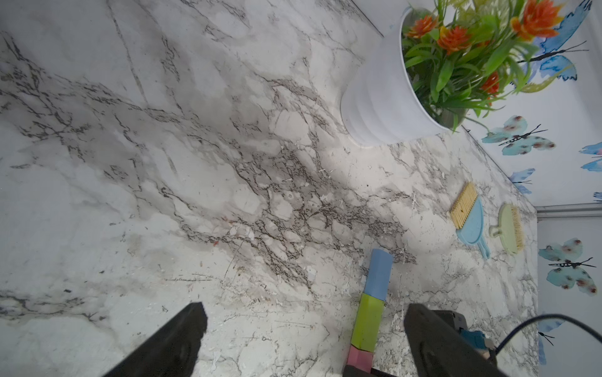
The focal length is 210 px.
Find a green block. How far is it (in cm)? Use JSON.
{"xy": [364, 336], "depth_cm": 26.5}
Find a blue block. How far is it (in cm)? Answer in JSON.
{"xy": [381, 262], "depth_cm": 29.5}
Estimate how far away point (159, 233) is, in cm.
18.7
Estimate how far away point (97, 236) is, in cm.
16.7
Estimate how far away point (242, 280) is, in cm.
21.7
